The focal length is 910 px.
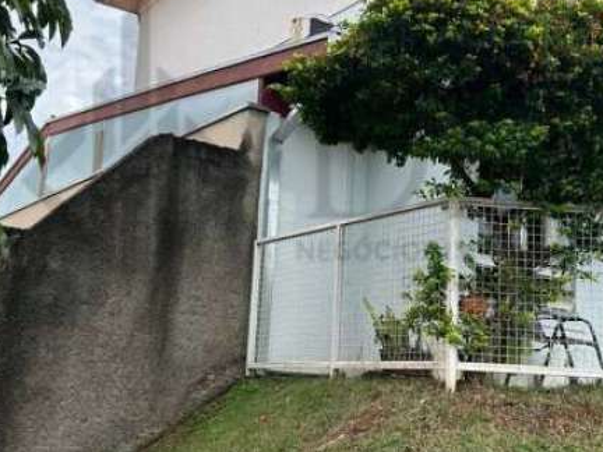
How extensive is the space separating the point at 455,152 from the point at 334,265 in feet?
5.74

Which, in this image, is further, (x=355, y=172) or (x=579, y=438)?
(x=355, y=172)

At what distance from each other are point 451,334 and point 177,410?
111 inches

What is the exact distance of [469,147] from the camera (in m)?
6.93

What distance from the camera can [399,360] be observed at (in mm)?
7180

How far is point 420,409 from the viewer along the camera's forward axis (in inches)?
253

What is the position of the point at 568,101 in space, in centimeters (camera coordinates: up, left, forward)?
(97, -208, 698)

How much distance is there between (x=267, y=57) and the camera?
973 cm

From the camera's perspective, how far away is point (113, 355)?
7852 mm

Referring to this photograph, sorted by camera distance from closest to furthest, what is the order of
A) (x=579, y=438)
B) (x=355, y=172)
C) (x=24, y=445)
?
(x=579, y=438), (x=24, y=445), (x=355, y=172)

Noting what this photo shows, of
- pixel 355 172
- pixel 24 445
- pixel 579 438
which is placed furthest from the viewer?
pixel 355 172

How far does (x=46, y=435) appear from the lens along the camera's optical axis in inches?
291

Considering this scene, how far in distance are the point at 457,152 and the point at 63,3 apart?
3.21 m

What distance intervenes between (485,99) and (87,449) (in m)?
4.37

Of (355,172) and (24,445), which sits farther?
(355,172)

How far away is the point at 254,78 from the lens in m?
9.91

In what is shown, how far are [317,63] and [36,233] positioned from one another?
2.79 m

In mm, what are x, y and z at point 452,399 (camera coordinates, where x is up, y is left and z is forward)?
(-1253, -1092, 6499)

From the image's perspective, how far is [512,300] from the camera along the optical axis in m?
7.04

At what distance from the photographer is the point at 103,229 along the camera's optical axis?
797 cm

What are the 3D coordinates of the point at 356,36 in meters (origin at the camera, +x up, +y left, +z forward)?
(1.57, -0.46, 7.51)

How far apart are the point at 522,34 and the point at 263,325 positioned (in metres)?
3.68

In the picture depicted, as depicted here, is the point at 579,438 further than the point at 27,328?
No
